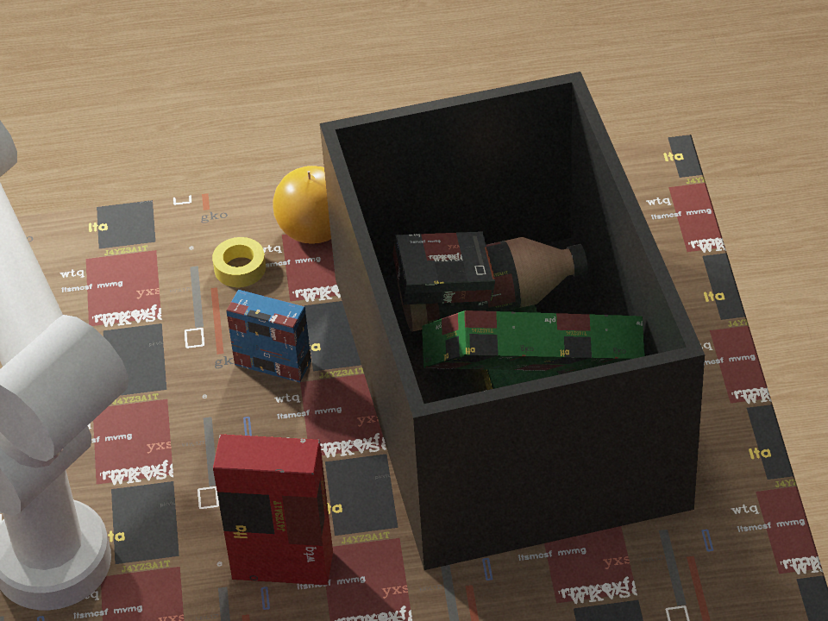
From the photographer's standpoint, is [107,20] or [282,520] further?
[107,20]

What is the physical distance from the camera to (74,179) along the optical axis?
379.7 centimetres

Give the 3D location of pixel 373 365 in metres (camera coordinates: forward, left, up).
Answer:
(2.232, 0.038, -0.052)

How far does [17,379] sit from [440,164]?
1.902 ft

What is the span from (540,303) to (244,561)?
436 millimetres

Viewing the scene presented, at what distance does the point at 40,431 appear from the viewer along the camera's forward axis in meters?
1.905

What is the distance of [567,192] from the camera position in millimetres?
2395

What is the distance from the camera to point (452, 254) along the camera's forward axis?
2.249 meters

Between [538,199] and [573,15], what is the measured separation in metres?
1.673

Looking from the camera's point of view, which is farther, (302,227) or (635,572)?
(302,227)

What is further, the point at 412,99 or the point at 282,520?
the point at 412,99

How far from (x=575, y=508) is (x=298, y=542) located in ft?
0.839

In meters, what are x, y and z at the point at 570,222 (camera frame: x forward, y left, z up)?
(2.427, -0.161, 0.091)

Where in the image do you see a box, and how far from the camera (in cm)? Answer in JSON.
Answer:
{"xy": [443, 267], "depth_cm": 223.5}

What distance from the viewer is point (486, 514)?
2.134 m

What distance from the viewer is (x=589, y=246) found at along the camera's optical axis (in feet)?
7.751

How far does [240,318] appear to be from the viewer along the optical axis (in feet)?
7.521

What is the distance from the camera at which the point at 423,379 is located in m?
2.325
